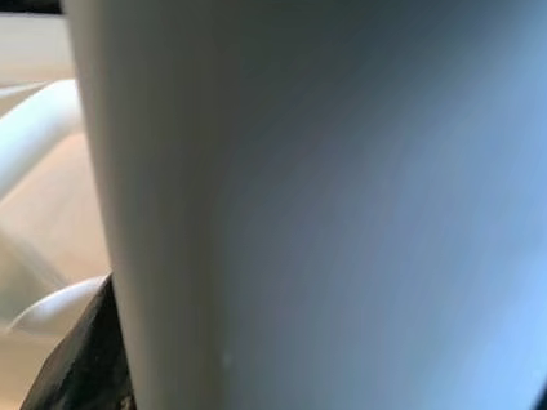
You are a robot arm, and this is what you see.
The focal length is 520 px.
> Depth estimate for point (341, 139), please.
4.6cm, roughly.
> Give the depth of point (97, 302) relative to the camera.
Point (97, 302) sits about 6.8cm away.
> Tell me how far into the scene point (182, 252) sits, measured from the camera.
I'd say 5.3cm.
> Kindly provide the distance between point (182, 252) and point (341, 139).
Straight line: 2.0cm.
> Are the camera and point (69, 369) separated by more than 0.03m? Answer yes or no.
Yes.
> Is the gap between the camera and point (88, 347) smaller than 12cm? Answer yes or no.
Yes.
